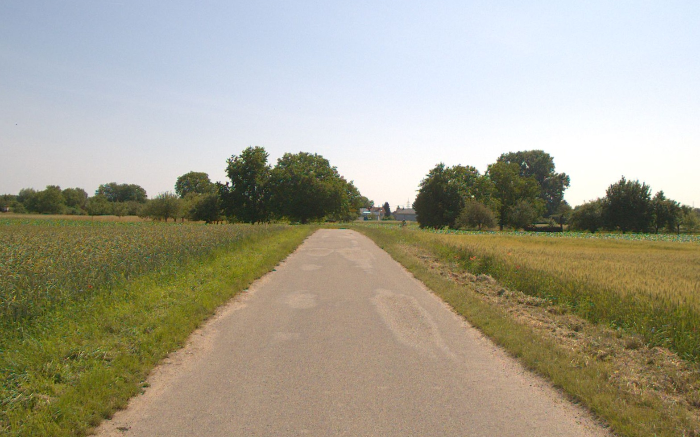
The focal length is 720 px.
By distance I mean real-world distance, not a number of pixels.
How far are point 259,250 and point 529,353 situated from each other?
1802 cm

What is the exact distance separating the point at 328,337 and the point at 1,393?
421cm

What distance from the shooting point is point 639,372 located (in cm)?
697

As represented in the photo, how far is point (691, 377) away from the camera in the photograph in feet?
21.7

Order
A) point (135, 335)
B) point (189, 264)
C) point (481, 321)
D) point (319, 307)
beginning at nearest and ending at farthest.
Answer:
point (135, 335), point (481, 321), point (319, 307), point (189, 264)

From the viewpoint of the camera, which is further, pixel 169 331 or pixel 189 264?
pixel 189 264

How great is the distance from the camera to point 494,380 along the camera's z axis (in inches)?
273

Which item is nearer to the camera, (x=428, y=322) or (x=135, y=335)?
(x=135, y=335)

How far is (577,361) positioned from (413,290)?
7.70 metres

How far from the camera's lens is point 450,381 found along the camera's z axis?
681 cm

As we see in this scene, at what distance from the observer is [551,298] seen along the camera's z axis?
12.4m

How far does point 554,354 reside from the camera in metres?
7.64

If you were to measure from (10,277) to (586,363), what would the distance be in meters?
6.86

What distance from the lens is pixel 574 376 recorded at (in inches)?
261

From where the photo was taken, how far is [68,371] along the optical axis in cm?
654

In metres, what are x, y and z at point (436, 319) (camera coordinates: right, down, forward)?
(1.30, 1.45, 10.84)

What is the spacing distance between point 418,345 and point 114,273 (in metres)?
5.58

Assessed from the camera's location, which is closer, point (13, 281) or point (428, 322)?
point (13, 281)

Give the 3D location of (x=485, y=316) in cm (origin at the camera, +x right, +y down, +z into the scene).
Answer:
(196, 135, 1046)

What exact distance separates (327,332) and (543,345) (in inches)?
106

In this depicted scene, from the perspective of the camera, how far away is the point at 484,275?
52.2ft

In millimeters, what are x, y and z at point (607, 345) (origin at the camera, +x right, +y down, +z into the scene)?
(2881, 1356, 8099)

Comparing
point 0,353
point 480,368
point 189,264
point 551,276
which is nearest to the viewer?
point 0,353
